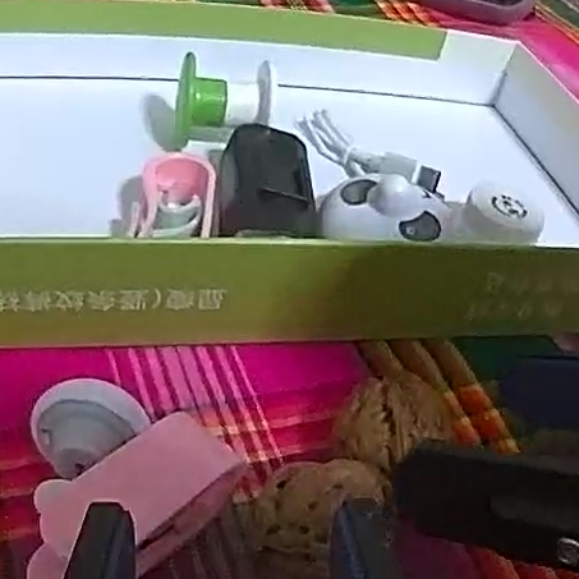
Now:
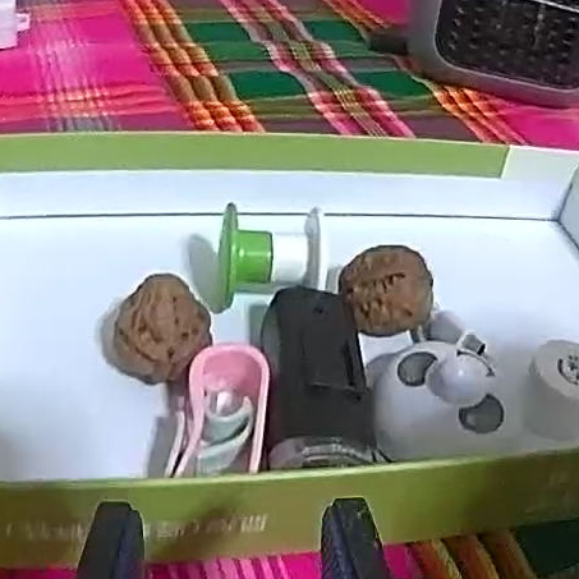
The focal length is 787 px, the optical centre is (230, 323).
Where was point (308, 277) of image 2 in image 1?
[261, 119]
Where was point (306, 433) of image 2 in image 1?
[256, 228]
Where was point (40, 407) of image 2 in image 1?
[8, 221]
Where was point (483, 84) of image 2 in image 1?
out of view
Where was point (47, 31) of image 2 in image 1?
out of view
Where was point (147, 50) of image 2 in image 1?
out of view
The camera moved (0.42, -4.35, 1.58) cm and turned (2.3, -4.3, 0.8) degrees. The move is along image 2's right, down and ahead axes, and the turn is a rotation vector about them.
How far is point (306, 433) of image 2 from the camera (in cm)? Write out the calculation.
Match in image 1: (256, 228)
Lens distortion: small
With the camera's turn undone = (256, 228) rotated by (-2.3, 4.3, -0.8) degrees = (314, 259)
Disparity in y = 259 - 433 = -174 px
Pixels from centre = 259 - 323 = -64 px
Depth = (focal length * move down - pixels from centre * move ahead) / disparity = (787 * (-4.35) - (-64) * 1.58) / (-174) = (-3423.45 - (-101.12)) / (-174) = -3322.33 / (-174) = 19.1 cm
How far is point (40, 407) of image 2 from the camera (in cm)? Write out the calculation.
Match in image 1: (8, 221)
Lens distortion: too large to triangulate
Estimated depth ~ 21.4 cm
